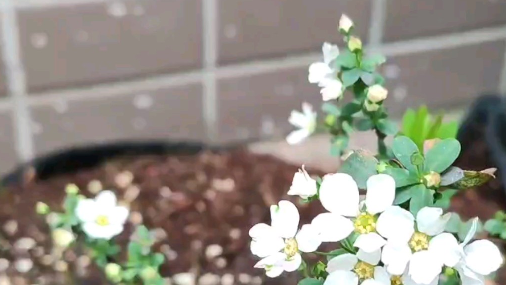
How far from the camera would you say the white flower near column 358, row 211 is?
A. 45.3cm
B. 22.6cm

B

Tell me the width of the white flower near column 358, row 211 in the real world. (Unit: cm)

1.6cm

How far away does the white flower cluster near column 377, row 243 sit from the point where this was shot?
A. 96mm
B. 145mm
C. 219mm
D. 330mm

C

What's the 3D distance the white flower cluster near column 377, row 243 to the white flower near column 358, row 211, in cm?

0.9cm

